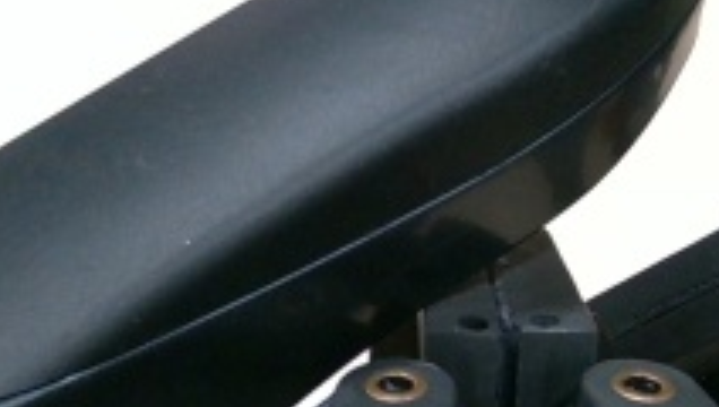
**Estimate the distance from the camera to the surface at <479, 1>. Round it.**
The camera is 3 inches from the surface at <479, 1>.

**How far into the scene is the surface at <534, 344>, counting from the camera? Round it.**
Around 3 inches.

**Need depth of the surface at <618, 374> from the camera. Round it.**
The depth is 3 inches.

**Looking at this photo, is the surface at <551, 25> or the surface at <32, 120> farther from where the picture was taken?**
It would be the surface at <32, 120>.

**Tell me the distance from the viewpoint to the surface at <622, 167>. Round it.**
Looks like 8 inches.

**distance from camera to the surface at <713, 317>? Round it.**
Its depth is about 4 inches.

